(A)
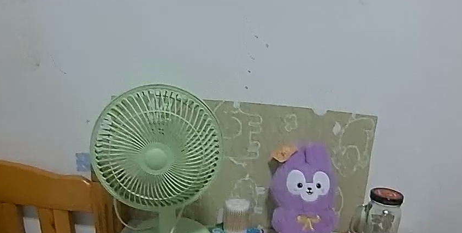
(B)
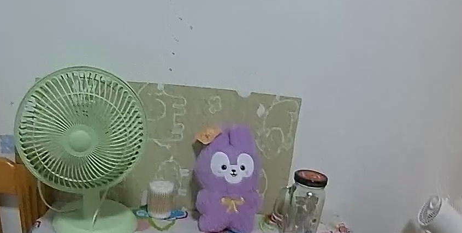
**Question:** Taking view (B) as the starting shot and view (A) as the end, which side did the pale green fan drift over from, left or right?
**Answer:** left

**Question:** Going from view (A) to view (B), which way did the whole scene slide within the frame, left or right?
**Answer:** left

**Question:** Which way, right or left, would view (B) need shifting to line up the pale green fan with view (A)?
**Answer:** right

